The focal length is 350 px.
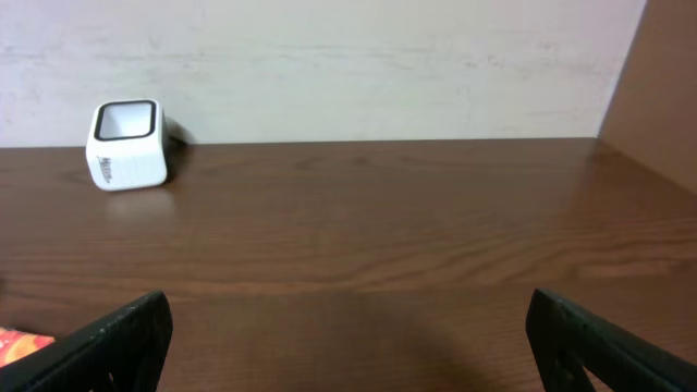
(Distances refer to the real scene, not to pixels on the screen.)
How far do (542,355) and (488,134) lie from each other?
2.000ft

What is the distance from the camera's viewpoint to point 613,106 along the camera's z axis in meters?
0.621

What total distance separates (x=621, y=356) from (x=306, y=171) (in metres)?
0.473

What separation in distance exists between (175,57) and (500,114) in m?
0.541

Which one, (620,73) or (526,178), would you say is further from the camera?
(620,73)

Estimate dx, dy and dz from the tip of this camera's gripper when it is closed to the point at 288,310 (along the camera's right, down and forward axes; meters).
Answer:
(-0.048, 0.064, 0.205)

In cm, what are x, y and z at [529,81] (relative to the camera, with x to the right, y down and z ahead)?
(31.3, -19.3, 59.6)

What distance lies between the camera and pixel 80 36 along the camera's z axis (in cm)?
50.0

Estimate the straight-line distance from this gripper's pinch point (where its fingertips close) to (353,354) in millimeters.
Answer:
191

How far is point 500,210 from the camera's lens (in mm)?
443

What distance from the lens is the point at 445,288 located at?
32.6 centimetres

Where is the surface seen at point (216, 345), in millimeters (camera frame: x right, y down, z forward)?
(-99, 116, 269)

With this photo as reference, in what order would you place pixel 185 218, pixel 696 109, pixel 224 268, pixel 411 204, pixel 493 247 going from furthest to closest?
1. pixel 696 109
2. pixel 411 204
3. pixel 185 218
4. pixel 493 247
5. pixel 224 268

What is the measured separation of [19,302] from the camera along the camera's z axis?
302 mm

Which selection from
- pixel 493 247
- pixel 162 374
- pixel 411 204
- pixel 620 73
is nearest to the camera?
pixel 162 374

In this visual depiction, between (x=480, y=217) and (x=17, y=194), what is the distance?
0.589 m

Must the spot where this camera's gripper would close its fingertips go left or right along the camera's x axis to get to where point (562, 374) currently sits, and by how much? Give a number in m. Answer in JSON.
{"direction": "right", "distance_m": 0.052}

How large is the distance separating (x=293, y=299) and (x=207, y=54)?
0.406m

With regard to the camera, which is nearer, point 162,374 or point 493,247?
point 162,374

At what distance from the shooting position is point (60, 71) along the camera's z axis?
1.711 feet

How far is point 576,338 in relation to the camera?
0.077 meters

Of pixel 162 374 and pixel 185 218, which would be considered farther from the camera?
pixel 185 218

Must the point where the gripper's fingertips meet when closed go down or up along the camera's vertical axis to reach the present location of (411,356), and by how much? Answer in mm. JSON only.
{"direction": "down", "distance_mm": 87}

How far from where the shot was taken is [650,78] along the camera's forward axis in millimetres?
552

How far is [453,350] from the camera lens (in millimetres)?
270

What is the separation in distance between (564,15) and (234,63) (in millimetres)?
520

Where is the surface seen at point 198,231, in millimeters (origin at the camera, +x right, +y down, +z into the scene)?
(-163, 41, 392)
